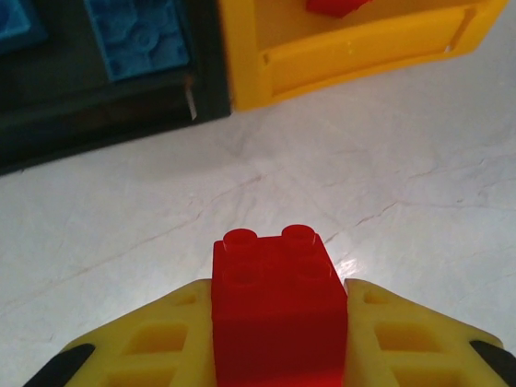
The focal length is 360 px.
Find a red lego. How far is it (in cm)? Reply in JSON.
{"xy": [278, 294], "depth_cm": 7.8}
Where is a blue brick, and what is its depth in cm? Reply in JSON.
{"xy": [135, 25], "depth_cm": 14.8}
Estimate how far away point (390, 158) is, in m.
0.20
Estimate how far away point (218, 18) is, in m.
0.11
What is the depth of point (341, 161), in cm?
19.8
